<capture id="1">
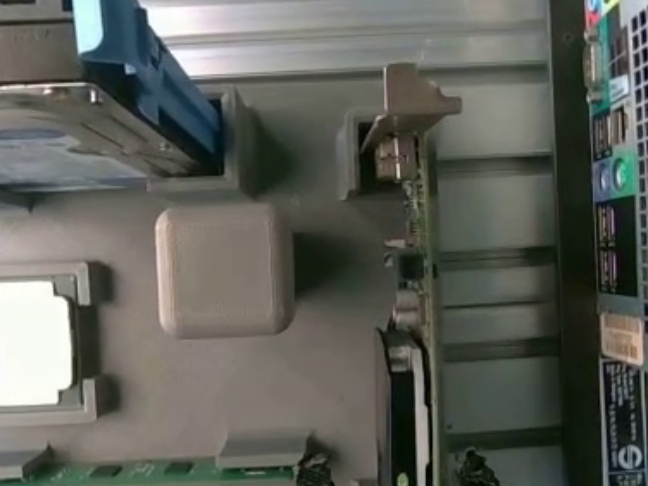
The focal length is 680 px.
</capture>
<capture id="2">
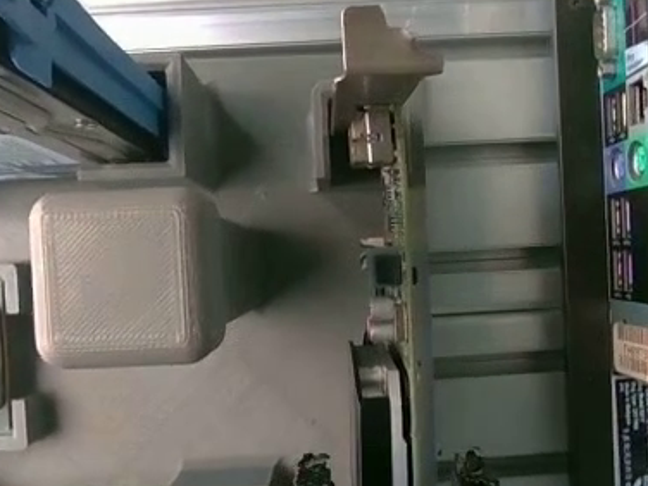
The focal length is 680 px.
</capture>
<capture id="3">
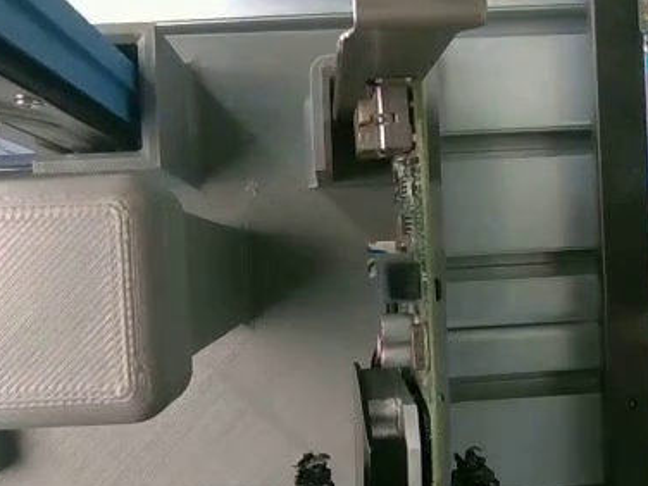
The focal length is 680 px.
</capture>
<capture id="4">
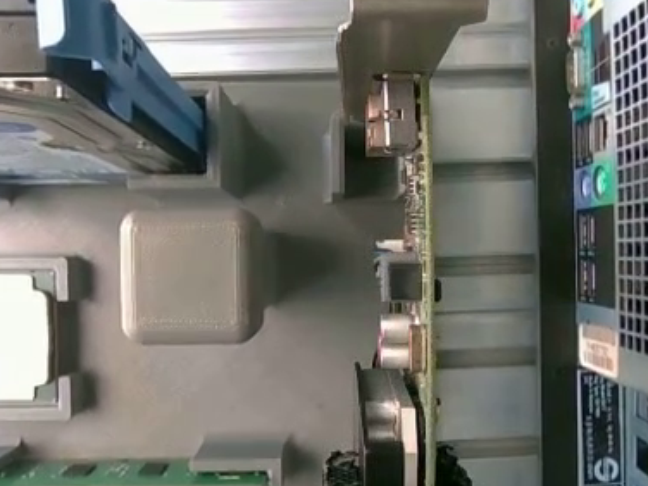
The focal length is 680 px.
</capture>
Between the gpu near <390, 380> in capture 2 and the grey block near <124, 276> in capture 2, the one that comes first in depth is the grey block.
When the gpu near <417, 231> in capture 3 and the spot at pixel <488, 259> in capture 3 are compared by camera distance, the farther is the spot at pixel <488, 259> in capture 3.
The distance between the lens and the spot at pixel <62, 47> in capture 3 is 14cm.
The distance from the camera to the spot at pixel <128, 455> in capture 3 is 22cm.
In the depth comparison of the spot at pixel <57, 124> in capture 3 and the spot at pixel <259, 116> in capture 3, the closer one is the spot at pixel <57, 124> in capture 3.
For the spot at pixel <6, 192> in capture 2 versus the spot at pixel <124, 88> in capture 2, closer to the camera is the spot at pixel <124, 88> in capture 2.
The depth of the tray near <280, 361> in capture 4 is 29cm.
